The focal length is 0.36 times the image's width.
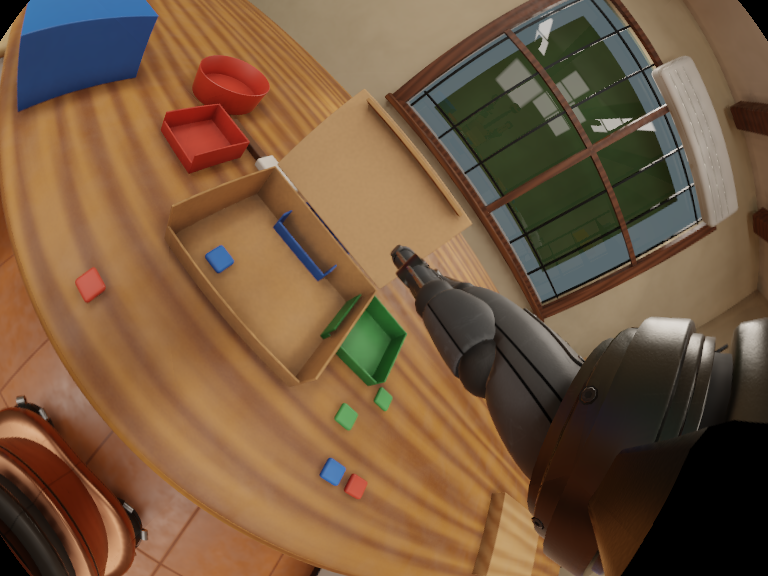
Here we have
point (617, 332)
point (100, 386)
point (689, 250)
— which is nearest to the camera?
point (100, 386)

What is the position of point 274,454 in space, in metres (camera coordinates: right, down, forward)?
(-0.113, 0.172, 0.232)

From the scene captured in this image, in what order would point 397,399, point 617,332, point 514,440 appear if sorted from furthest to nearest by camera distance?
point 617,332, point 397,399, point 514,440

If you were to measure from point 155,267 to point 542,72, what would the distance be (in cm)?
198.7

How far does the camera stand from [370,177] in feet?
1.04

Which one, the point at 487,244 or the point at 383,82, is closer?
the point at 383,82

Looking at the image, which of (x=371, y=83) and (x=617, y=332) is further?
(x=617, y=332)

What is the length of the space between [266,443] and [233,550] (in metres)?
0.93

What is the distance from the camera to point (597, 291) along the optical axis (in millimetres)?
1703

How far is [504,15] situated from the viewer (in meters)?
0.97

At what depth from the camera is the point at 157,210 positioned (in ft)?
0.76

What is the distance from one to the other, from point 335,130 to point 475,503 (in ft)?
2.25

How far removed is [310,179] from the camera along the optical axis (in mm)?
323

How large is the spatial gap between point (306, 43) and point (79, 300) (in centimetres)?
237.5

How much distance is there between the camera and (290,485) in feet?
0.74

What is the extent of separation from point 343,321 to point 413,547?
0.36 metres

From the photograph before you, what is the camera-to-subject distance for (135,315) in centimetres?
18.4

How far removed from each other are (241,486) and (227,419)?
0.07m

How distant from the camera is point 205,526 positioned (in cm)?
53.7

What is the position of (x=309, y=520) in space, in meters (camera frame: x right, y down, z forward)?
(-0.081, 0.253, 0.216)

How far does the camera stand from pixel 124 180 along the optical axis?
0.20 m

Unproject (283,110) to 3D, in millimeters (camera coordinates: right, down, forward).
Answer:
(-217, -384, 482)

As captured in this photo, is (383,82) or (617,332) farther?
(617,332)
